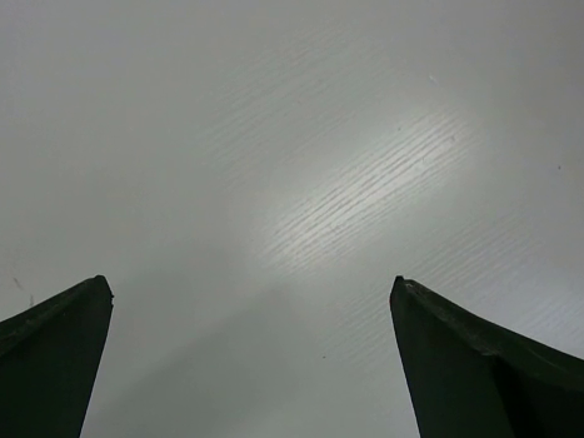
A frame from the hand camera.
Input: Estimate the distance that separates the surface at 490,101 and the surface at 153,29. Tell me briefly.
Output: About 0.263 m apart.
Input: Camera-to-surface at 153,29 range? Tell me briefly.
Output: Around 0.364 m.
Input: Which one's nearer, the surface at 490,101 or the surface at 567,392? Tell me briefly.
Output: The surface at 567,392 is nearer the lens.
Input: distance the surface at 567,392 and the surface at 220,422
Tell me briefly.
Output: Approximately 0.319 m.
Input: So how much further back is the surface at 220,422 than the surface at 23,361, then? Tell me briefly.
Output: My estimate is 0.249 m.
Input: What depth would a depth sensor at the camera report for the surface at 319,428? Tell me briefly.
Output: I'd estimate 0.351 m.
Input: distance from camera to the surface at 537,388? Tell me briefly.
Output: Approximately 0.070 m.
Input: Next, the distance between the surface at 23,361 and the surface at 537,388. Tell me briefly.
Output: Around 0.092 m, point to point.
